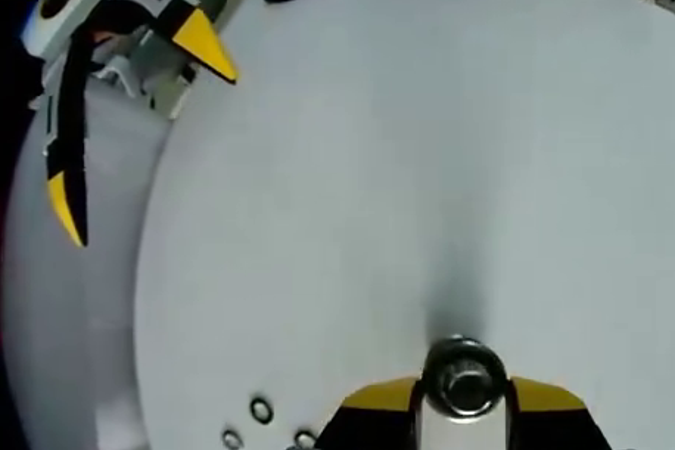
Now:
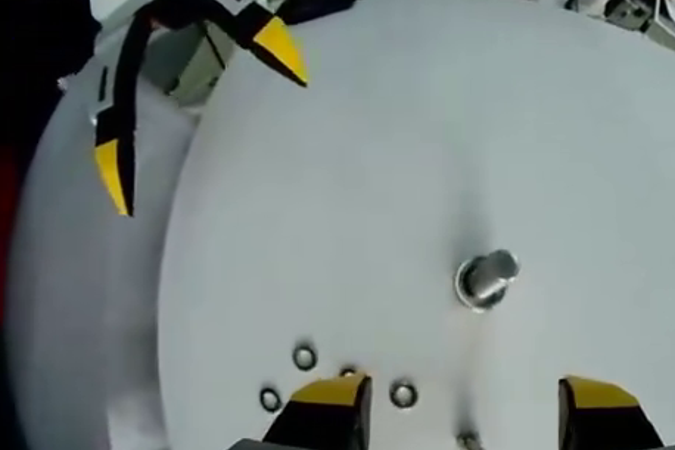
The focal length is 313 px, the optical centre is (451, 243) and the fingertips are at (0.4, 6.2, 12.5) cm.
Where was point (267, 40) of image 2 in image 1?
[188, 39]
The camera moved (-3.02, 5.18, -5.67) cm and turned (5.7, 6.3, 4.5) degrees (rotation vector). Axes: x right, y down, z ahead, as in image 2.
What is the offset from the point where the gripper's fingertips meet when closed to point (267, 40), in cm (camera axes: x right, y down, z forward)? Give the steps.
Match in image 1: (188, 39)
Lens distortion: too large to triangulate
Depth by eye ≈ 13.1 cm
Right of the camera ≈ -10.8 cm
Down from the camera ≈ -11.9 cm
From the fingertips = (right, down, depth) − fingertips = (-10.8, -11.9, 13.1) − (0.4, 6.2, 12.5) = (-11.2, -18.1, 0.6) cm
Between the fingers? no
